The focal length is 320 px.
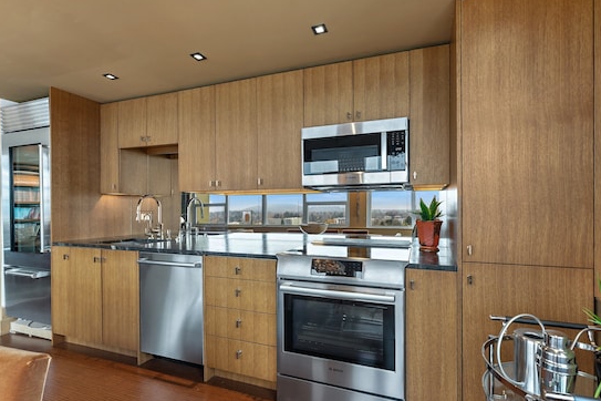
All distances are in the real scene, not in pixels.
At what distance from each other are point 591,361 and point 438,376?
0.71 meters

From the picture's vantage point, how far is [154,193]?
3.86 m

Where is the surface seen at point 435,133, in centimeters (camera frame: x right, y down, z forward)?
(96, -47, 225)

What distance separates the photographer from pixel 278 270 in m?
2.15

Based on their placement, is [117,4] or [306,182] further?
[306,182]

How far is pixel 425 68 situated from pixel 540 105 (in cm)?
91

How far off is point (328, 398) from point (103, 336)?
2.17 metres

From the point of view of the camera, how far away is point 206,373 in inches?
95.2

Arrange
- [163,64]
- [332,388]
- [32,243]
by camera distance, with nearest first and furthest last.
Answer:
[332,388], [163,64], [32,243]

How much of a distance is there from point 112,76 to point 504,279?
3.41 metres

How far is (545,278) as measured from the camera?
1.54 m

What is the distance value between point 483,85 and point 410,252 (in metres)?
1.13

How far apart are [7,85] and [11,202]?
1.17 meters

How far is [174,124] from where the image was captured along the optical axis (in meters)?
3.32

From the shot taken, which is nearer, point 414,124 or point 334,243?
point 414,124

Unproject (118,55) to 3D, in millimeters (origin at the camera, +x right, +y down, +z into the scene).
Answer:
(-1386, -1103, 2595)

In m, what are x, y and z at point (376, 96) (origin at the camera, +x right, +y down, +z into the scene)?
(0.58, -0.78, 2.44)

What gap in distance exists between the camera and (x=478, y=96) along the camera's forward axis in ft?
5.62

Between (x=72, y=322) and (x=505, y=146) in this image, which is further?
(x=72, y=322)

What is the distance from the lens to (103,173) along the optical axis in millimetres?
3650

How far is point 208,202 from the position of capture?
3.49 m

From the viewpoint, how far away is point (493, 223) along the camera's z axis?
1.66 m

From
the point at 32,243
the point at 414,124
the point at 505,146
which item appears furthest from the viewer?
the point at 32,243
